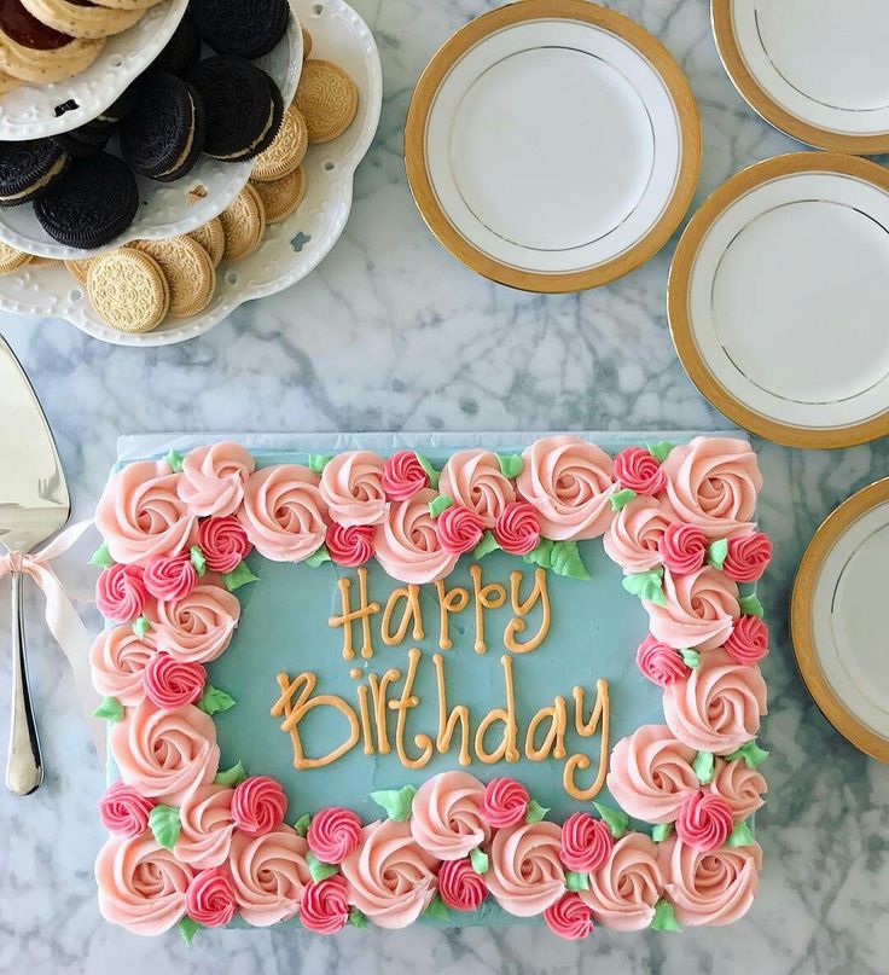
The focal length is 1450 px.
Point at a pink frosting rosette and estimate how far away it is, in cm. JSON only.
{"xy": [166, 750], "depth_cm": 74.8}
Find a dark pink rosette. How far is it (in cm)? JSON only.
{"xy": [173, 682], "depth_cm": 74.7}
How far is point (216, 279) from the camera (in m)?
0.821
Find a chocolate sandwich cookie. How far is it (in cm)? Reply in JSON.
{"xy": [163, 128], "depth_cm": 67.4}
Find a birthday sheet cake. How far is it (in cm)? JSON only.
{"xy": [434, 686], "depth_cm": 77.3}
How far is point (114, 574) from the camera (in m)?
0.754
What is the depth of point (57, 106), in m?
0.630
